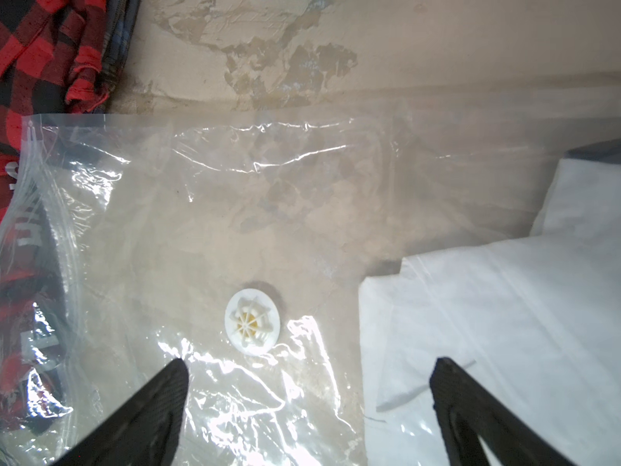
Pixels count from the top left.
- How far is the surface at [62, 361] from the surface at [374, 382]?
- approximately 368 mm
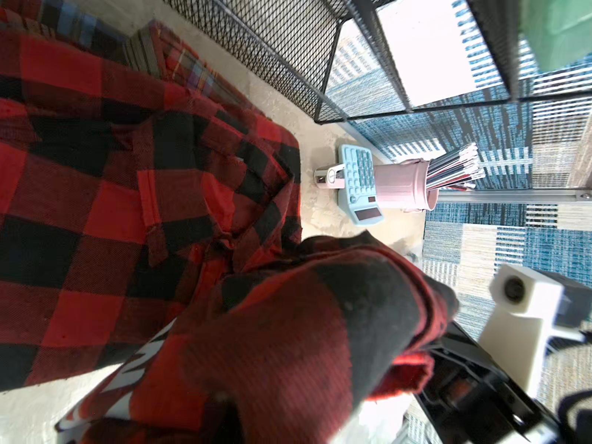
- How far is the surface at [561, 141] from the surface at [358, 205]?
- approximately 390 mm
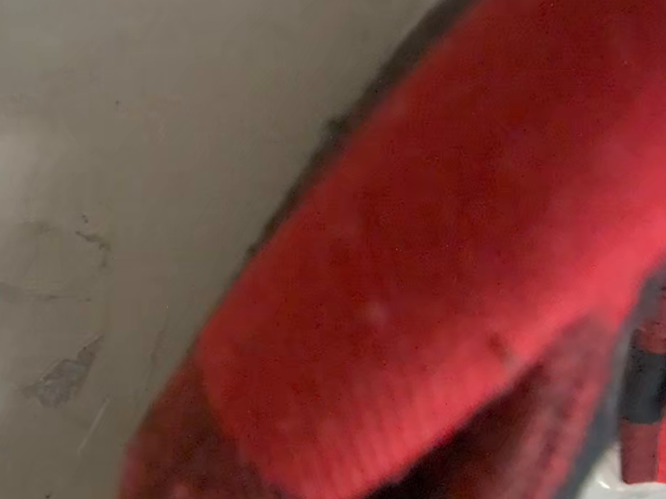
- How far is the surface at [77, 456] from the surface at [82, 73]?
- approximately 118 mm
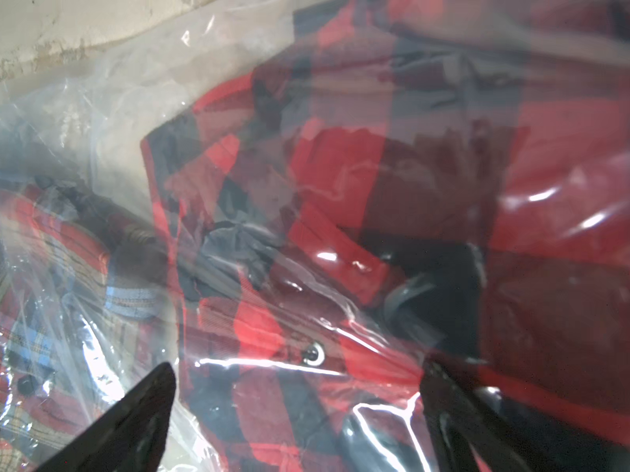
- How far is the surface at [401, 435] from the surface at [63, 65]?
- approximately 325 mm
